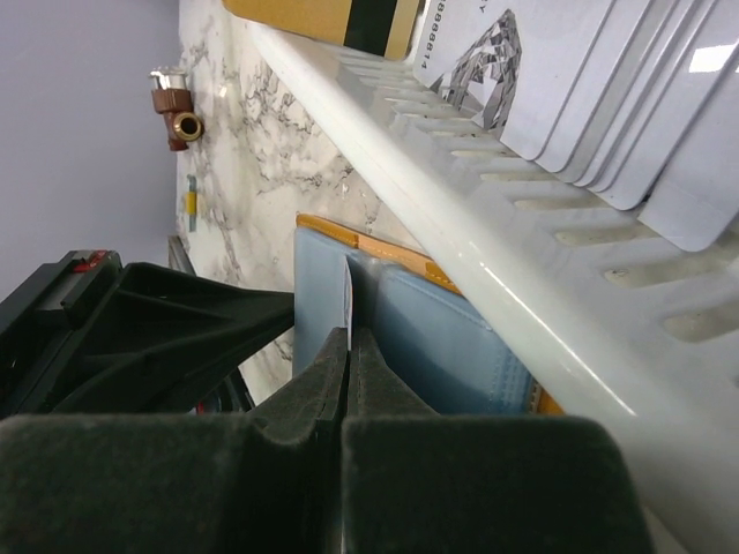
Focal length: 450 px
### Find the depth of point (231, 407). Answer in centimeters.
39 cm

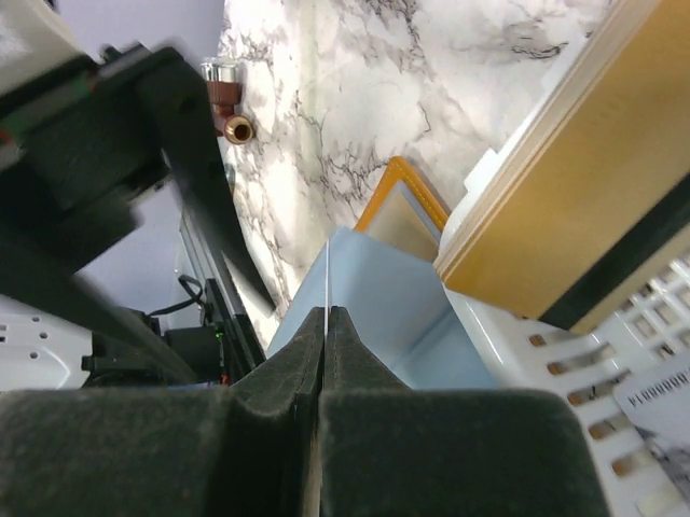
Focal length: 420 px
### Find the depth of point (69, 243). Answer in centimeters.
14 cm

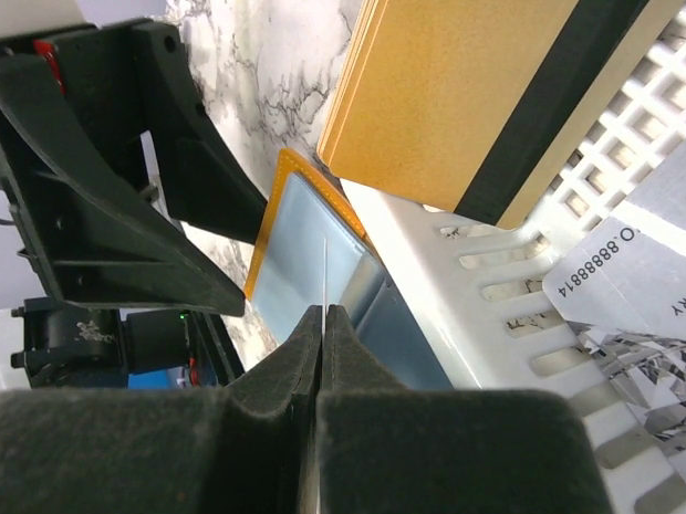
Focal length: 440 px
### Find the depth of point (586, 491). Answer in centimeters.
3 cm

